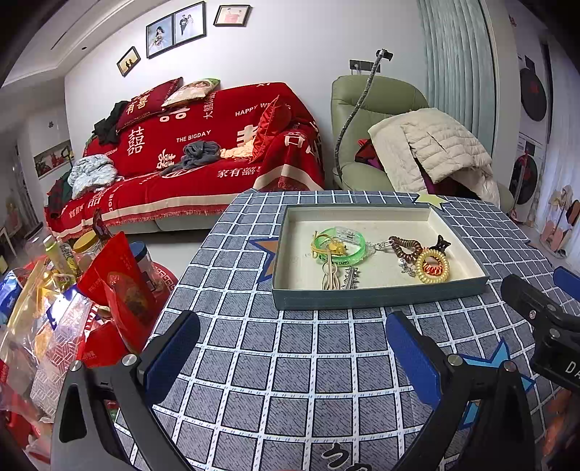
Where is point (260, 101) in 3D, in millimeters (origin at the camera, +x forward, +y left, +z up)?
(1349, 234, 1054)

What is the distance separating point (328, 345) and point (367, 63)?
6.555ft

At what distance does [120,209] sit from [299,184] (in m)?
1.175

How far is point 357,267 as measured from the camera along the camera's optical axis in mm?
289

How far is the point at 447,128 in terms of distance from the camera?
61.8 centimetres

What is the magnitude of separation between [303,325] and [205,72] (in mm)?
2119

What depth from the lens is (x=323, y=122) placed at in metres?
1.559

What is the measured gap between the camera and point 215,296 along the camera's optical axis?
27.4cm

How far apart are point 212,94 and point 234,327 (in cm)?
177.6

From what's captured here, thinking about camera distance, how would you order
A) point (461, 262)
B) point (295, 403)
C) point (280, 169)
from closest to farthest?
point (295, 403)
point (461, 262)
point (280, 169)

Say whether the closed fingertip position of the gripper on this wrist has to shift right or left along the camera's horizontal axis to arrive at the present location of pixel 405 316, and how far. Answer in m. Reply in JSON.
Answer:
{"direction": "right", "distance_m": 0.056}

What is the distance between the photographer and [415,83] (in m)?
1.295

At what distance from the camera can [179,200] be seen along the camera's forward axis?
1.098 m

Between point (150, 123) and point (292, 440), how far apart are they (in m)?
2.147

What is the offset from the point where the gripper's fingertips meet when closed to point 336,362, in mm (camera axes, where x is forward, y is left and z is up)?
(63, -42, -76)

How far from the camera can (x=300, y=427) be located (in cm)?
14.3

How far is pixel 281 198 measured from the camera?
20.09 inches

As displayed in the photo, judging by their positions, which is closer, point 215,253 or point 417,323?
point 417,323

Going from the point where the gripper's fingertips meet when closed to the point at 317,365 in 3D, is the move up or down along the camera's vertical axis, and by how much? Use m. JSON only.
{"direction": "down", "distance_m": 0.077}

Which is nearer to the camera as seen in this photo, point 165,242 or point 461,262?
point 461,262

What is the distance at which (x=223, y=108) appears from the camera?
4.485 ft

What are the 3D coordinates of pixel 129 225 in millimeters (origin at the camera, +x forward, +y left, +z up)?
(1244, 1132, 159)

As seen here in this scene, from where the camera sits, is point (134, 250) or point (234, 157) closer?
point (134, 250)

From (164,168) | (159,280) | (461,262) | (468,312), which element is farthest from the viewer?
(164,168)

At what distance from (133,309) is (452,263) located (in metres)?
0.651

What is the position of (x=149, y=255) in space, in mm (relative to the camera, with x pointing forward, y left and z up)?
(507, 380, -20)

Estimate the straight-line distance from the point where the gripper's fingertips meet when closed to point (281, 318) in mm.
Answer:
121
